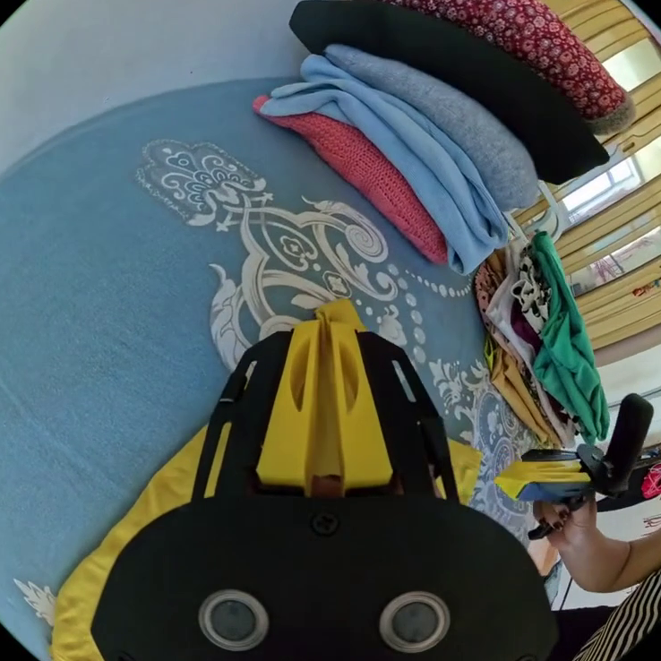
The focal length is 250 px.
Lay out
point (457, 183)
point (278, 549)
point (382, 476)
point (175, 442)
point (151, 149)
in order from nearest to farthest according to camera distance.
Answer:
point (278, 549) < point (382, 476) < point (175, 442) < point (151, 149) < point (457, 183)

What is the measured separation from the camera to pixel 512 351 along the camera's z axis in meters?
0.339

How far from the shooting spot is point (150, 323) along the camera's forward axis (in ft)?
0.472

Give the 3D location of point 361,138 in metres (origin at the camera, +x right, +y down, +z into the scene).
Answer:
(0.038, -0.230, 0.250)

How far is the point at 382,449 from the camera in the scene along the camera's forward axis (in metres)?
0.067

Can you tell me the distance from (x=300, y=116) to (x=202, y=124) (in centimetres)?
11.9

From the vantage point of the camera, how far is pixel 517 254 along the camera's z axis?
41.5 centimetres

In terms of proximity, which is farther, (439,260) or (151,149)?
(439,260)

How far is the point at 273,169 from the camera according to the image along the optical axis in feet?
0.814

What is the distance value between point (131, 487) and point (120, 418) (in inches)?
1.72

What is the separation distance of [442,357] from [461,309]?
0.376 ft

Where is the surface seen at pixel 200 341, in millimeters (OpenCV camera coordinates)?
(-89, 7, 159)

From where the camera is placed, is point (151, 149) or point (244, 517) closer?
point (244, 517)

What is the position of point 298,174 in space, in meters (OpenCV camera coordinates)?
(-0.037, -0.186, 0.267)

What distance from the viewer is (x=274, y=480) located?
0.197 feet

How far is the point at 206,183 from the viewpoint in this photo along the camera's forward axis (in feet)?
0.648

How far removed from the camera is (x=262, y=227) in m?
0.216

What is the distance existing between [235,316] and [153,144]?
8.28 inches

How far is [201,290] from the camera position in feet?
0.557

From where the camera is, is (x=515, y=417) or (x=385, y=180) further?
(x=515, y=417)

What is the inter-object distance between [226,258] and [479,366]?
0.360 metres

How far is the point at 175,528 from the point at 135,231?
201 millimetres

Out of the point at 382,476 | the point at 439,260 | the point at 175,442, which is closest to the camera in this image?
the point at 382,476
